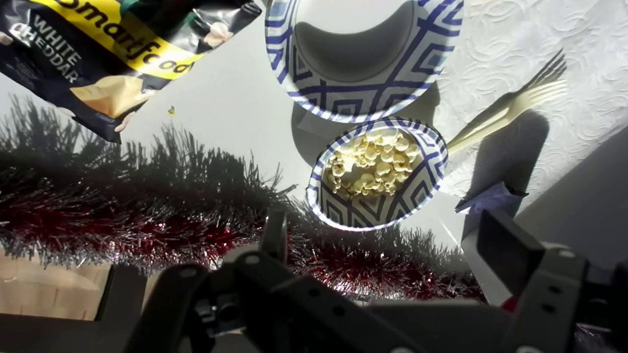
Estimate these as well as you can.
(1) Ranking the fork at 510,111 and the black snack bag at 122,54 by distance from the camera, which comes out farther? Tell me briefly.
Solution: Probably the fork.
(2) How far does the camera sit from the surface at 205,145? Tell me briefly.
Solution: It's 13.4 inches away.
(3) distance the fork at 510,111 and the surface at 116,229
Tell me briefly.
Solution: 16.3 inches or so.
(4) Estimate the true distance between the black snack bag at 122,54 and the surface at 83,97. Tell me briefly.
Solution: Roughly 1.9 inches.
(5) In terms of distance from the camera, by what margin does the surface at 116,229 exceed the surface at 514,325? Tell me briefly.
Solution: It's 10.9 inches deeper.
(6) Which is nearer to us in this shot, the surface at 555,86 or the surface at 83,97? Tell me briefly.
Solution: The surface at 83,97 is closest.
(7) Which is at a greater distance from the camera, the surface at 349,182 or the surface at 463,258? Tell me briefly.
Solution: The surface at 463,258 lies farther out.
